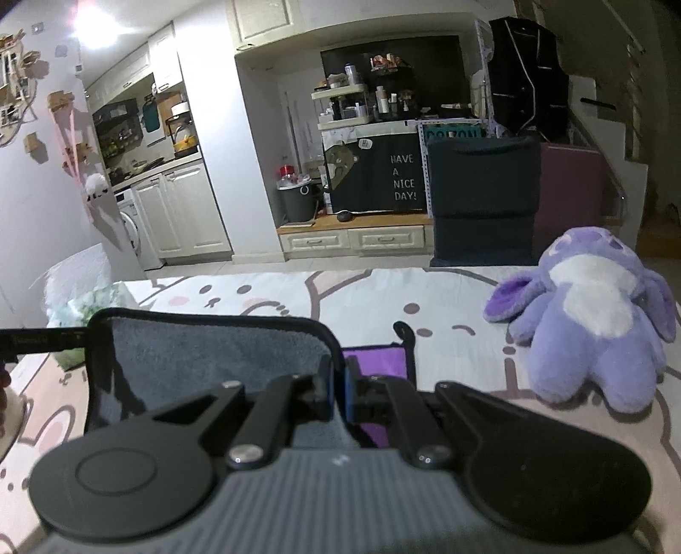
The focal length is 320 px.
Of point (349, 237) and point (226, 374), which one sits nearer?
point (226, 374)

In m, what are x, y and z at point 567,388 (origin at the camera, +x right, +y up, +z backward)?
(0.181, -0.079, -0.195)

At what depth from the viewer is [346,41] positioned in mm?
1643

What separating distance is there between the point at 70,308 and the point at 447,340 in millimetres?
536

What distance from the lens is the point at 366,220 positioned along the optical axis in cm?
199.5

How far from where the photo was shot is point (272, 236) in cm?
218.1

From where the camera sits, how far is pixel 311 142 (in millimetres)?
2176

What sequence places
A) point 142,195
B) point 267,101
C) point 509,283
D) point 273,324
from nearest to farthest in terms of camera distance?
1. point 273,324
2. point 509,283
3. point 267,101
4. point 142,195

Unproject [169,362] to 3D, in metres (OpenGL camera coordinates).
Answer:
(-0.111, -0.048, -0.182)

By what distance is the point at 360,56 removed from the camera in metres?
1.71

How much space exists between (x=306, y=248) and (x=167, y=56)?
1.80 meters

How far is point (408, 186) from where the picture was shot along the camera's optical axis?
1.84 meters

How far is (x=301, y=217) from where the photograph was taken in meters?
2.12

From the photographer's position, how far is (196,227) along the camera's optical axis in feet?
7.63

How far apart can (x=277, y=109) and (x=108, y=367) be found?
2.28 m

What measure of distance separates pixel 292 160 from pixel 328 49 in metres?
0.89

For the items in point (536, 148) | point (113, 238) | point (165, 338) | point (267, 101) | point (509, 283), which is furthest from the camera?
point (267, 101)

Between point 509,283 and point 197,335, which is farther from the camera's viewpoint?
point 509,283

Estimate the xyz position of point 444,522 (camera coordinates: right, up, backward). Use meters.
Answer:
(0.016, -0.036, -0.038)

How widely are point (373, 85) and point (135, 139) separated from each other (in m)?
2.42

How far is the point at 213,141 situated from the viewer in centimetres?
185.0

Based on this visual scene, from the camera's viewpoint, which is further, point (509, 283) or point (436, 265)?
point (436, 265)

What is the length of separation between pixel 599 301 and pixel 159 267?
3.12m
